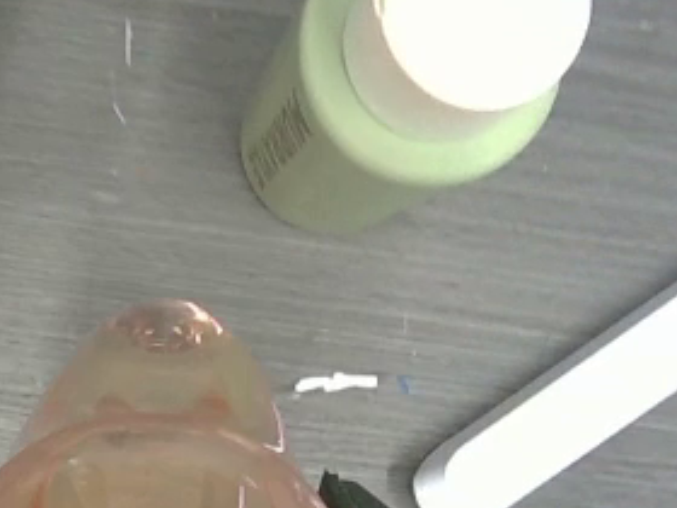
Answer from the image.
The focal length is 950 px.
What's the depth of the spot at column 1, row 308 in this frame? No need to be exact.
Somewhere near 34 centimetres.

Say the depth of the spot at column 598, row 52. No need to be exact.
Somewhere near 40 centimetres.

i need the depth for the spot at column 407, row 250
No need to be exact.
Maybe 38 centimetres.

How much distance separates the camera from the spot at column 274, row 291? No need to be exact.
The camera is 36 centimetres from the spot at column 274, row 291.

